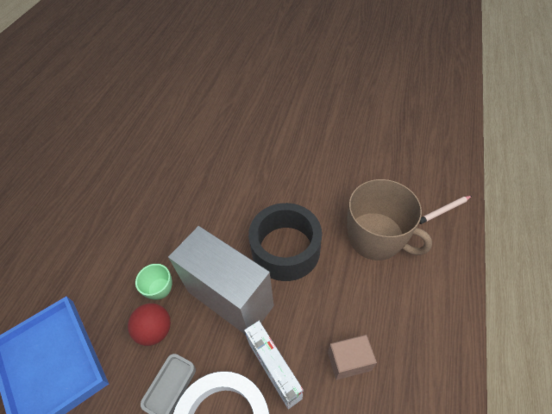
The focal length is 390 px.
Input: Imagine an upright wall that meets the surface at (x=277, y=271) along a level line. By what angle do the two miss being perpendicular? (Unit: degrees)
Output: 90
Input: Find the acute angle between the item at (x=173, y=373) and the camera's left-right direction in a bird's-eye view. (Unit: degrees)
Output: 64
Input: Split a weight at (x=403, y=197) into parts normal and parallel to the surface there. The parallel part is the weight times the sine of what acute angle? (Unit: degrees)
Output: 88
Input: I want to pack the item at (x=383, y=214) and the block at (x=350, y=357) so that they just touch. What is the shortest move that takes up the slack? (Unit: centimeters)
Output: 11.4
